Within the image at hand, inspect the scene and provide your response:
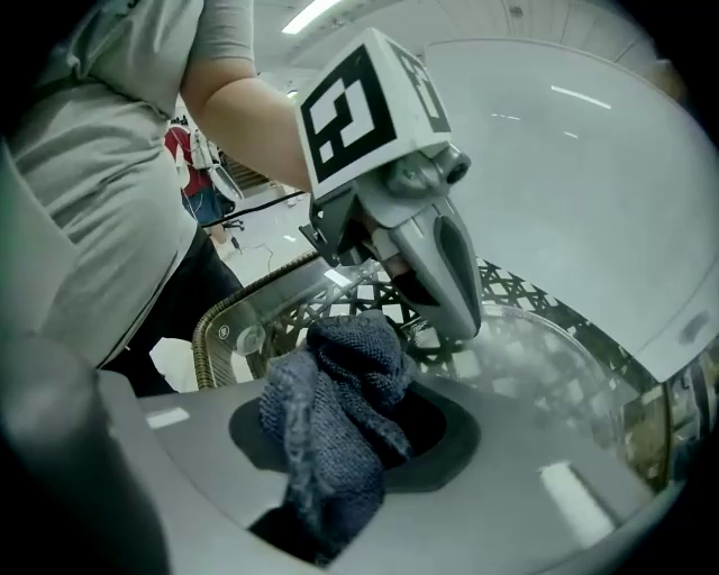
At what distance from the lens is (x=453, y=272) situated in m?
0.103

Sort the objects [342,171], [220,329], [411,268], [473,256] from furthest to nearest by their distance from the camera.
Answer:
1. [220,329]
2. [473,256]
3. [411,268]
4. [342,171]

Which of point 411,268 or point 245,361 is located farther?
point 245,361

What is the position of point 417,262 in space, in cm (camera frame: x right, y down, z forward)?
(3.2, -1.3, 9.0)

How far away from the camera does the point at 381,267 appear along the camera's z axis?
22.5 centimetres

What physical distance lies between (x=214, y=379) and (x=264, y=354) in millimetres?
55

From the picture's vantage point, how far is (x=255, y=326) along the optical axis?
160 millimetres

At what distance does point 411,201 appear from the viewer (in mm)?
88

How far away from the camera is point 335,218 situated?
3.52 inches

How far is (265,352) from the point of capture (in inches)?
5.58

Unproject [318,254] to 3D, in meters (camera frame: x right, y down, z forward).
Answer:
(-0.058, -0.045, 0.240)

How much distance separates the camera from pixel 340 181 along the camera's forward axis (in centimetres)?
7.3

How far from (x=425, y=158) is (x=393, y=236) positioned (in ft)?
0.175

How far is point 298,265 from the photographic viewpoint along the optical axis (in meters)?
0.224

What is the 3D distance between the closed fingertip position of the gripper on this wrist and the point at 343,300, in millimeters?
90

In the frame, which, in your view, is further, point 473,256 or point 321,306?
point 321,306

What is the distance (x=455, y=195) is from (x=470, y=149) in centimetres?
5.5

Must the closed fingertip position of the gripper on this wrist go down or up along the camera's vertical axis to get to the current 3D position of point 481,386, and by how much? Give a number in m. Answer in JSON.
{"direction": "down", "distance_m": 0.030}

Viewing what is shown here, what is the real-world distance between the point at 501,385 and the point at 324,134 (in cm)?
21.2

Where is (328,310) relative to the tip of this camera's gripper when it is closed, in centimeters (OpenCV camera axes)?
(-2.5, -2.6, 7.2)

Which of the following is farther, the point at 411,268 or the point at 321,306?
the point at 321,306

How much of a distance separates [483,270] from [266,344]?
0.289 meters

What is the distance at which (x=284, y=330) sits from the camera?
0.524ft

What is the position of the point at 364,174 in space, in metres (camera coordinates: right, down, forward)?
(0.003, -0.053, 0.072)

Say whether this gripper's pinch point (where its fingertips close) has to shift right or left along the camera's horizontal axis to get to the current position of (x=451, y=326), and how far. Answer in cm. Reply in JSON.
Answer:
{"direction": "right", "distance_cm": 7.1}

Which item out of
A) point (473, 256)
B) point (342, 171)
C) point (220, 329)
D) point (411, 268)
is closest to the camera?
point (342, 171)

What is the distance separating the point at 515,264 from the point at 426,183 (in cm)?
16.6
